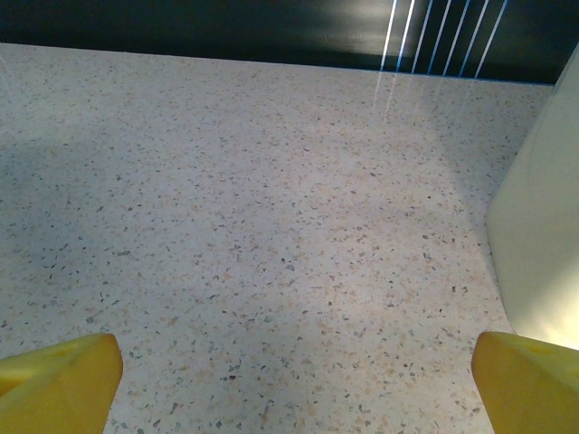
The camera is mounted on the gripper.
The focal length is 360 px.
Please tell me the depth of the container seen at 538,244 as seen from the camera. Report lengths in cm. 17.1cm
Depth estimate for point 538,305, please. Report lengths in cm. 16.7cm
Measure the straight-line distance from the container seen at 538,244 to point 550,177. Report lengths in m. 0.033m
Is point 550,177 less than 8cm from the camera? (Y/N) N
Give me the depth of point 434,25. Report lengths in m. 0.373m
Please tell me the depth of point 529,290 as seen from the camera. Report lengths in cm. 17.4cm
